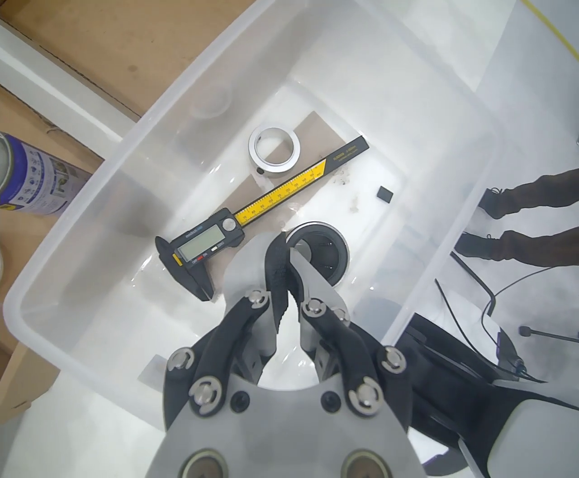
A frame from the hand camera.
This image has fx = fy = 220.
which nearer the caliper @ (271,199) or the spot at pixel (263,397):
The spot at pixel (263,397).
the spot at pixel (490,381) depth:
584 millimetres.
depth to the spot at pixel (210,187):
207 millimetres.
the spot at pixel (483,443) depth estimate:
414 millimetres.
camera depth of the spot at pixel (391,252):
233 millimetres.
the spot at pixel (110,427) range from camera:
190 millimetres.
